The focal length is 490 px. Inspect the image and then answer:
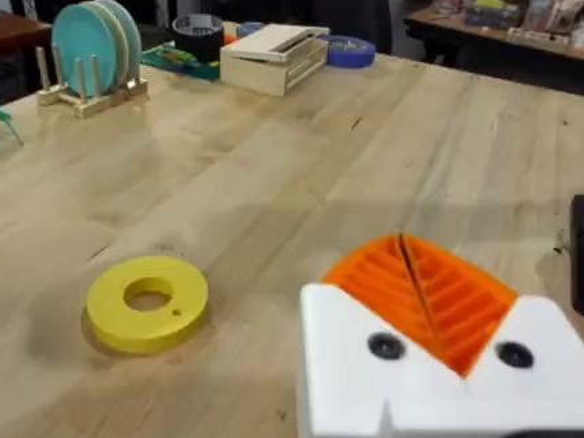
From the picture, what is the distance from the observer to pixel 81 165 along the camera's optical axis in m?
0.545

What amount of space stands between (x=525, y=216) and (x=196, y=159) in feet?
1.200

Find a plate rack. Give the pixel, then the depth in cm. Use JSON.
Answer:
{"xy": [92, 107], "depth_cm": 65.1}

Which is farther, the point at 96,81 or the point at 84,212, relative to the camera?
the point at 96,81

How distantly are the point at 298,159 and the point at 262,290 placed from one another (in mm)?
228

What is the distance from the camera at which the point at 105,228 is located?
0.454 meters

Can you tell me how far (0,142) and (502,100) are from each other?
28.33 inches

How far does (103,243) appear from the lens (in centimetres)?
43.7

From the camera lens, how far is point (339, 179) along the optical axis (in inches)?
21.82

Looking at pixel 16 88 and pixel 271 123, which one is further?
pixel 16 88

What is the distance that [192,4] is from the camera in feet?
7.703

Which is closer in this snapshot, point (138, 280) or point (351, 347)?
point (351, 347)

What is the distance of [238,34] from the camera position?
95.2cm

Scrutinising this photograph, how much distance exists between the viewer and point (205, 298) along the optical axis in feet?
1.210

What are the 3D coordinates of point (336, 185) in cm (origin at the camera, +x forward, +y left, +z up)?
(54.6, -4.9, 3.7)

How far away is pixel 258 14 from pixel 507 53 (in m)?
0.849

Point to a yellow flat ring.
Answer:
(147, 299)

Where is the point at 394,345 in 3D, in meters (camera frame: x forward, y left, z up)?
(0.116, -0.024, -0.030)

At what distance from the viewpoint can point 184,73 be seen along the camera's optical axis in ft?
2.637
